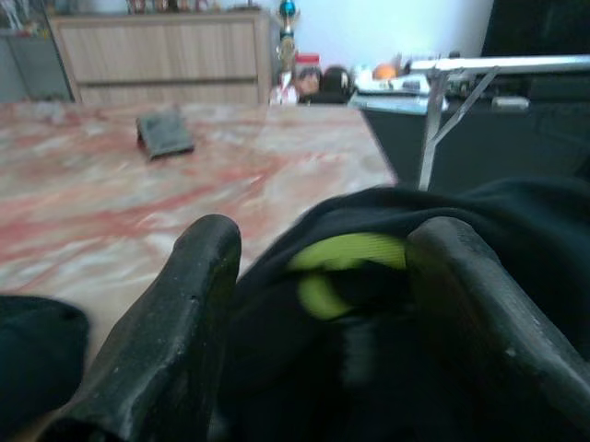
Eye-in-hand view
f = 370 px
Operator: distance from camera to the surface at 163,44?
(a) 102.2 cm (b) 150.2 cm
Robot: (a)
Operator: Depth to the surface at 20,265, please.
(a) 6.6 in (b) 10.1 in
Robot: (b)
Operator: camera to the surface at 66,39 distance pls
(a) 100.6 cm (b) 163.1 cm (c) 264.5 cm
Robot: (a)
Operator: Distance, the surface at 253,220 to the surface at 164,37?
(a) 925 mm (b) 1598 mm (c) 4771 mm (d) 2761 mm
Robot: (a)
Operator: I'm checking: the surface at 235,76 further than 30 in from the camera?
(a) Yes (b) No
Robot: (a)
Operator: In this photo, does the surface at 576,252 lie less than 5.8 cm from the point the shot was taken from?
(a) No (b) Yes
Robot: (a)
